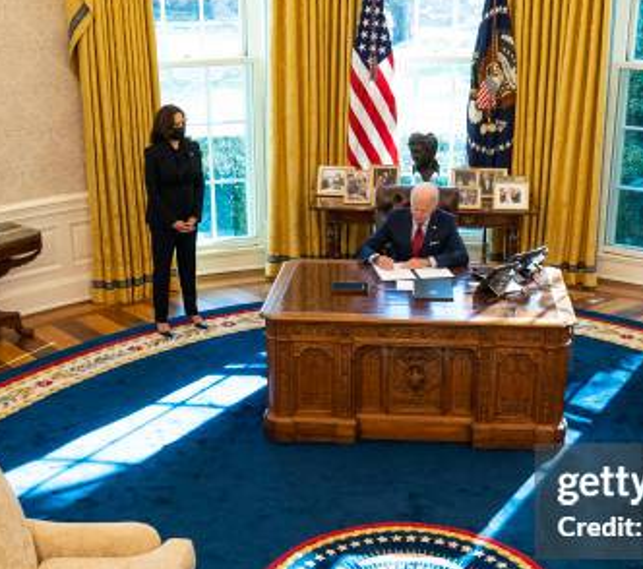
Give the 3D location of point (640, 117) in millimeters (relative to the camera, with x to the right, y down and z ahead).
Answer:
(2638, -1393, 8782)

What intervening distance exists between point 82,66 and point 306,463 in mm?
3780

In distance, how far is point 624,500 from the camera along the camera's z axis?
5850 millimetres

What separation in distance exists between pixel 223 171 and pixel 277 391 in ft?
11.5

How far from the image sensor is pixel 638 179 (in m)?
8.91

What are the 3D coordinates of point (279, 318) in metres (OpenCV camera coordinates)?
(-0.22, 0.19, 5.89)

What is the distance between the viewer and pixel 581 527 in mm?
5784

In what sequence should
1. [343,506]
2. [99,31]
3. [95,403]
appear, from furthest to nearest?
[99,31]
[95,403]
[343,506]

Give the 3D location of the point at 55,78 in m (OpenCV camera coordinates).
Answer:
(-1.94, -1.51, 8.20)

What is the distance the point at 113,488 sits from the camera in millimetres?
5738

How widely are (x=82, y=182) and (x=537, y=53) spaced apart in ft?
12.2

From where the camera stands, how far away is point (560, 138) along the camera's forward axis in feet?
28.4

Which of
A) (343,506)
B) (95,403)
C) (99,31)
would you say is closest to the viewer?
(343,506)

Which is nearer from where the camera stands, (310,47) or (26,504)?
(26,504)

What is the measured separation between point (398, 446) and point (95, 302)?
134 inches

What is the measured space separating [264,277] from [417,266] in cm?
285

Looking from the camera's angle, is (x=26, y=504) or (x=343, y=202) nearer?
(x=26, y=504)

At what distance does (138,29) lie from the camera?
828cm

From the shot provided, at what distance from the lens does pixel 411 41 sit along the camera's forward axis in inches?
358

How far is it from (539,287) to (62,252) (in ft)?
13.0

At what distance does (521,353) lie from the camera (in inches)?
231

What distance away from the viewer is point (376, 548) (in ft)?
16.7

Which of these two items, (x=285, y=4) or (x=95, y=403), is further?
(x=285, y=4)
